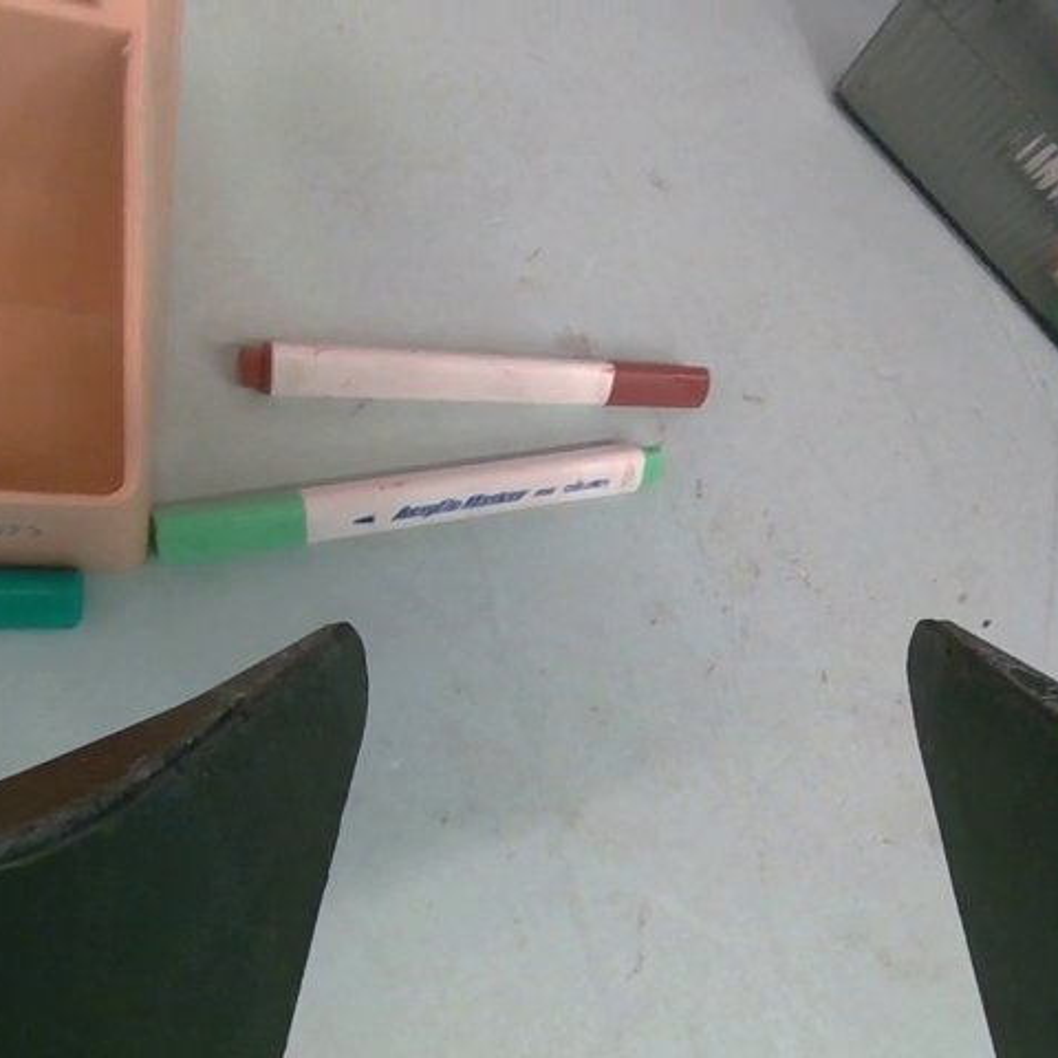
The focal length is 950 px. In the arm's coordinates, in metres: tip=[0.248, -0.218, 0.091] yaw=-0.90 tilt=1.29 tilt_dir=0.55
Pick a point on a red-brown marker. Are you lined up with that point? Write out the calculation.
Red-brown marker: at (347, 373)
Where the gripper would land if lowered straight down: (489, 733)
Offset right in the picture ≈ -0.043 m
Offset up in the picture ≈ 0.081 m
Picture right, in the arm's axes = (cos(yaw), sin(yaw)) = (cos(-0.90), sin(-0.90)) = (0.622, -0.783)
Picture up, in the arm's axes = (-sin(yaw), cos(yaw)) = (0.783, 0.622)
Move = offset right * picture right + offset up * picture up = -0.043 * (0.622, -0.783) + 0.081 * (0.783, 0.622) = (0.037, 0.084) m
Goal = tip + move = (0.248, -0.218) + (0.037, 0.084) = (0.285, -0.134) m
Length of the move = sqrt(0.037^2 + 0.084^2) = 0.092 m
Lined up (within 0.02 m)? 0.092 >= 0.02, so no
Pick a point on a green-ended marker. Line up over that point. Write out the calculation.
Green-ended marker: at (212, 530)
Where the gripper would land if lowered straight down: (489, 733)
Offset right in the picture ≈ -0.065 m
Offset up in the picture ≈ 0.037 m
Picture right, in the arm's axes = (cos(yaw), sin(yaw)) = (cos(-0.90), sin(-0.90)) = (0.622, -0.783)
Picture up, in the arm's axes = (-sin(yaw), cos(yaw)) = (0.783, 0.622)
Move = offset right * picture right + offset up * picture up = -0.065 * (0.622, -0.783) + 0.037 * (0.783, 0.622) = (-0.011, 0.074) m
Goal = tip + move = (0.248, -0.218) + (-0.011, 0.074) = (0.237, -0.144) m
Length of the move = sqrt((-0.011)^2 + 0.074^2) = 0.075 m
Lined up already (within 0.02 m)? 0.075 >= 0.02, so no
